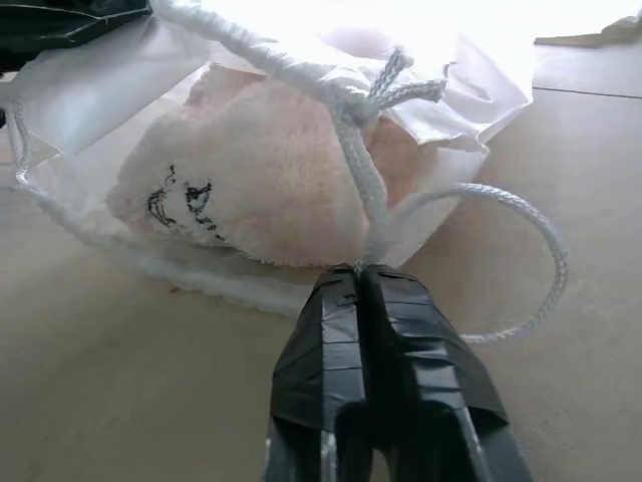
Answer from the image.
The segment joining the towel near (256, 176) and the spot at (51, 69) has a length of 88 millimetres.
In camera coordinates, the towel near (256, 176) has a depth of 120 millimetres.
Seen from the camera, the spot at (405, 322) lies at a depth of 65 millimetres.
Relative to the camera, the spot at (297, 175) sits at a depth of 114 millimetres.
